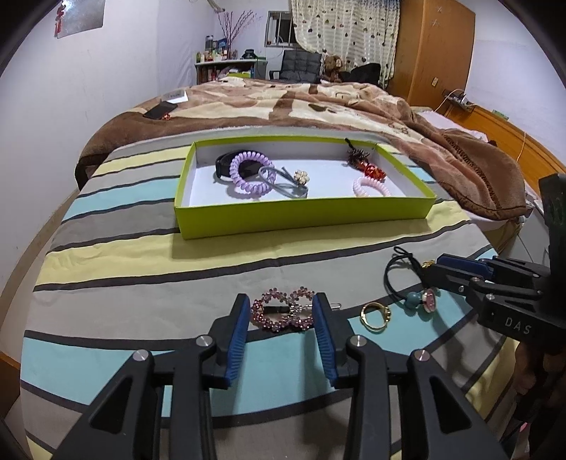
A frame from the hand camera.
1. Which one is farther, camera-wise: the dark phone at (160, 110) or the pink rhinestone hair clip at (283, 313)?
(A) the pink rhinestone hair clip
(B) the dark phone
(B)
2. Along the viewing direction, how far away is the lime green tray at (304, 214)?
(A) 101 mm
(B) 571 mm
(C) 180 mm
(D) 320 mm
(C)
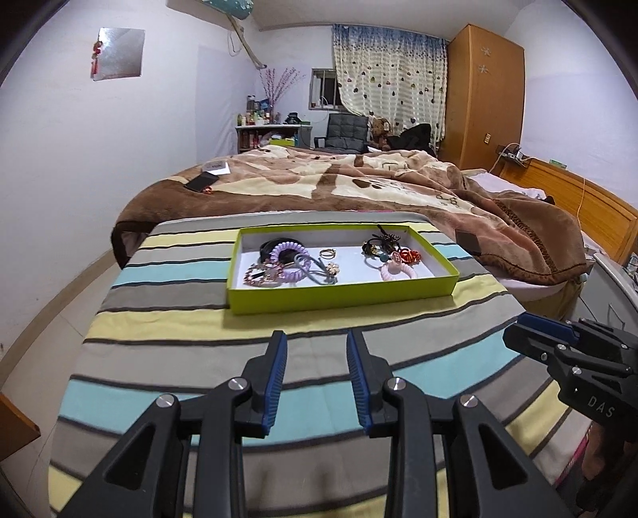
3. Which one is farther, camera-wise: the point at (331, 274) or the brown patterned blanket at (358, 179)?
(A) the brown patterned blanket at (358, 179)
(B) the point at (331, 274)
(A)
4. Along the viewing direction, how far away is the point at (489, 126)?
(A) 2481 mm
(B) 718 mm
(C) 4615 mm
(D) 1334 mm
(D)
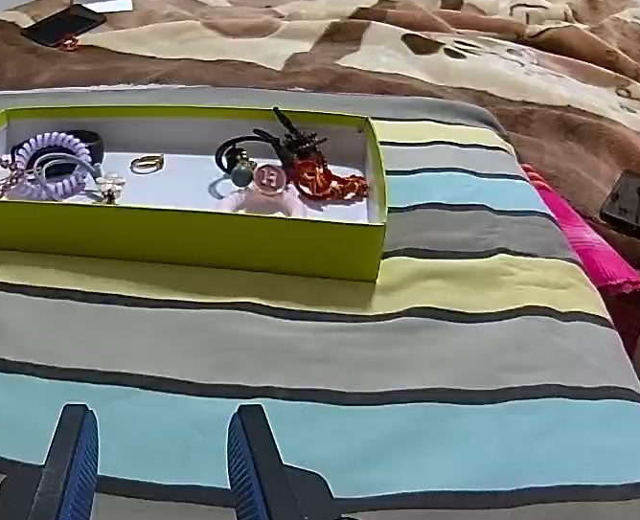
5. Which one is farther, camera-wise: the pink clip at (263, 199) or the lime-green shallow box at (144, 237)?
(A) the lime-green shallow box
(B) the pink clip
(B)
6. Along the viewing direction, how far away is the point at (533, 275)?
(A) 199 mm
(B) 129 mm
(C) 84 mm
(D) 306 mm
(D)
